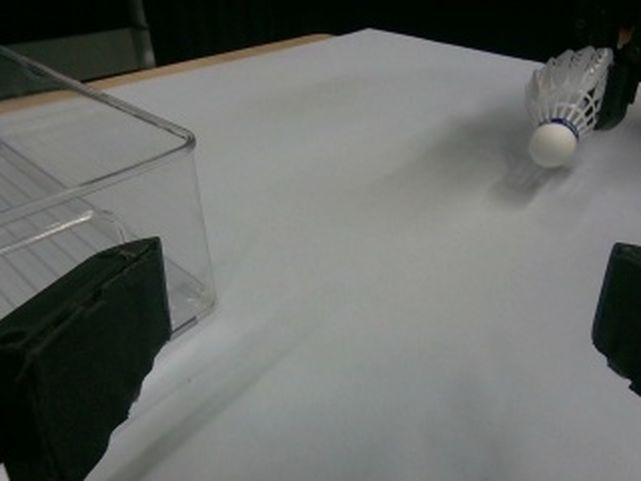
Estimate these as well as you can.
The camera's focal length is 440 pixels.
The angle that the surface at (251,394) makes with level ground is 0 degrees.
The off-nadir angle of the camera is 53 degrees.
